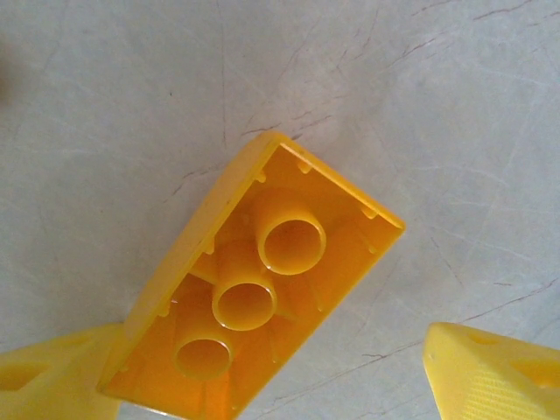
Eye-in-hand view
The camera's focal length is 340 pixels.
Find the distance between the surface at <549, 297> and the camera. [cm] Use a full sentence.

The surface at <549, 297> appears at a camera distance of 11.5 centimeters.

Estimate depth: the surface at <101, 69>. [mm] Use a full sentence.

The estimated depth of the surface at <101, 69> from the camera is 66 millimeters.

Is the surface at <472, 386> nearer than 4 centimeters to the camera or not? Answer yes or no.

no

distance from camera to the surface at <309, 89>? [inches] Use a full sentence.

From the lens, the surface at <309, 89> is about 2.9 inches away.

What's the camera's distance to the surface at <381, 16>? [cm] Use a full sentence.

Relative to the camera, the surface at <381, 16> sits at a depth of 7.0 centimeters.

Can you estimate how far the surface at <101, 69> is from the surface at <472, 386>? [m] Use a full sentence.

The surface at <472, 386> and the surface at <101, 69> sit about 0.100 meters from each other.

